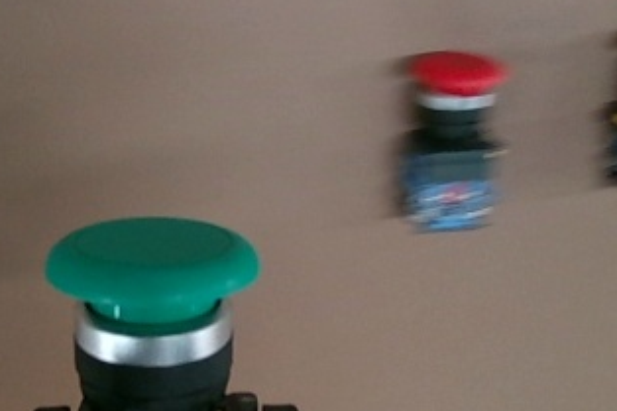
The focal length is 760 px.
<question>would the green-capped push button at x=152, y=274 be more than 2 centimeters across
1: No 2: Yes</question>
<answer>2</answer>
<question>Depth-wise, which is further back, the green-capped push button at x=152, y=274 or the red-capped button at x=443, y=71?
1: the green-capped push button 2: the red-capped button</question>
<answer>2</answer>
